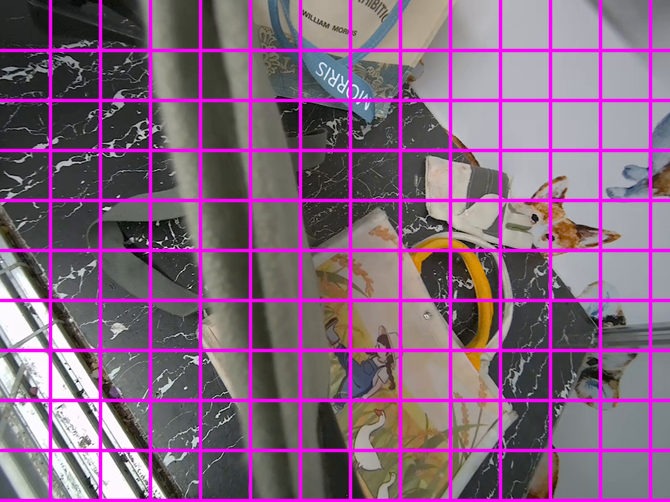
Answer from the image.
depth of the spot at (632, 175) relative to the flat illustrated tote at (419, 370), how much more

12.4 centimetres.

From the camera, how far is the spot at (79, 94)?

35.5 centimetres.

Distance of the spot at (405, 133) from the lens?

57.0 centimetres.

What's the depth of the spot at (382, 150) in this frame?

53.2 centimetres.

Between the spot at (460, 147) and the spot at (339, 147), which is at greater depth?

The spot at (460, 147).

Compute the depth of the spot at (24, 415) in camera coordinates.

24.5 centimetres.

